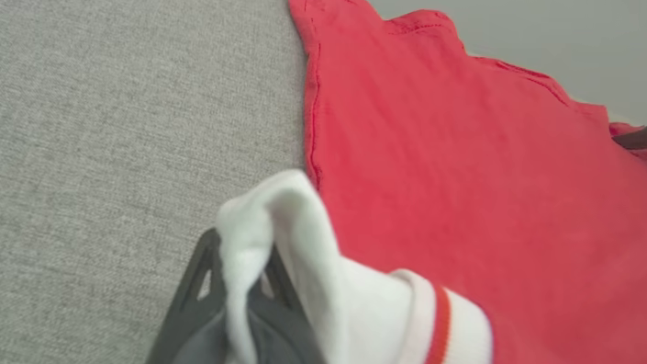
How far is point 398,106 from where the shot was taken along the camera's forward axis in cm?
24.8

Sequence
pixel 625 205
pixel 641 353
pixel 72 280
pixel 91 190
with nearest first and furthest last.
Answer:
pixel 72 280
pixel 91 190
pixel 641 353
pixel 625 205

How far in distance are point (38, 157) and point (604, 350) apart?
0.737 ft

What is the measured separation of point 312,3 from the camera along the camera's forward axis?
0.293 meters

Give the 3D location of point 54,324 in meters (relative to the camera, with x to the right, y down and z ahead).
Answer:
(-0.070, 0.038, 0.105)

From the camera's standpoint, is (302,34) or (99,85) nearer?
(99,85)

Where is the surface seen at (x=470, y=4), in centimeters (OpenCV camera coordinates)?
(17.0, -21.2, 60.0)

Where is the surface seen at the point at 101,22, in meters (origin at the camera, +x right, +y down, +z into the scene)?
(-0.101, -0.075, 0.195)

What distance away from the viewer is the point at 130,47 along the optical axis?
0.191m

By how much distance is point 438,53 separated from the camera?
318 millimetres

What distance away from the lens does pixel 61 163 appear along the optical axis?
0.135 meters

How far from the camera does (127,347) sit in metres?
0.110

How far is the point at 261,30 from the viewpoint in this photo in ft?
0.824

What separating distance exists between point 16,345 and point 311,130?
0.445 ft

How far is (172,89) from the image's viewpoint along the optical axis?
0.183 meters

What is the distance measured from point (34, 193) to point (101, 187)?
2.1cm

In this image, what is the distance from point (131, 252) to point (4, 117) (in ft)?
0.225

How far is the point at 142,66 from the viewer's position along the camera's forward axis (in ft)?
0.606

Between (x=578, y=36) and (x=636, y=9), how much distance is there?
0.061 metres

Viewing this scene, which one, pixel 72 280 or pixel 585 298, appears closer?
pixel 72 280

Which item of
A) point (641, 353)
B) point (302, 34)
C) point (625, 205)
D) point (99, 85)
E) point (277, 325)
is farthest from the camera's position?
point (625, 205)

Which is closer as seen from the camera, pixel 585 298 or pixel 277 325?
pixel 277 325

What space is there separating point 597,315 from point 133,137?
20.2 centimetres
